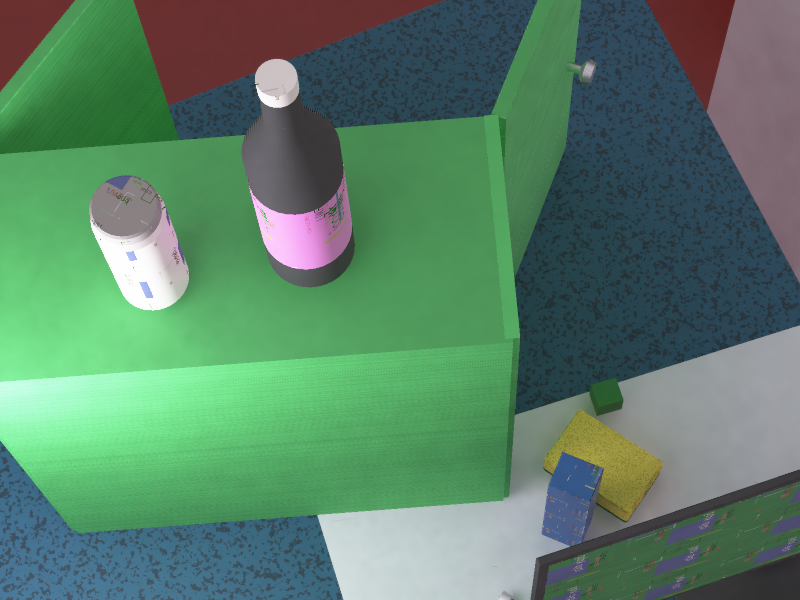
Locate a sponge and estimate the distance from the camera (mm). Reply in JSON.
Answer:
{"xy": [613, 455], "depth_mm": 1971}

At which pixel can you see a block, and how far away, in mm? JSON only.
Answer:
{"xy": [606, 396], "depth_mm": 2003}

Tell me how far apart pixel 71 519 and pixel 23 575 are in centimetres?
9.6

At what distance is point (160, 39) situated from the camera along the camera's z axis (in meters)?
3.068

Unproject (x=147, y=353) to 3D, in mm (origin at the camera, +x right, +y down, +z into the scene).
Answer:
(-213, 45, 1545)

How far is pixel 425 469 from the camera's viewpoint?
1865 mm

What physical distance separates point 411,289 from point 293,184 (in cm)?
21.2

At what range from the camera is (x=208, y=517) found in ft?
6.487

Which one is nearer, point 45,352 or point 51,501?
point 45,352

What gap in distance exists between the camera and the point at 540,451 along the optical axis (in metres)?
2.015

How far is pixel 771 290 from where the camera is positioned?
207.6 centimetres

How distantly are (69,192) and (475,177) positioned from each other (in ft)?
1.165

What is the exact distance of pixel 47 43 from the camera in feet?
5.444

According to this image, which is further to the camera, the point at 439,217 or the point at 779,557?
the point at 779,557

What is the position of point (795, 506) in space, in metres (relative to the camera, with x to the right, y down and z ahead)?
(0.358, 0.187, 1.659)

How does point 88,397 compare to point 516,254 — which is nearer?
point 88,397

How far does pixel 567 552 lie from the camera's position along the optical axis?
60.83 inches

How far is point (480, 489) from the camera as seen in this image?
76.70 inches

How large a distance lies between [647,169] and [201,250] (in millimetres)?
732
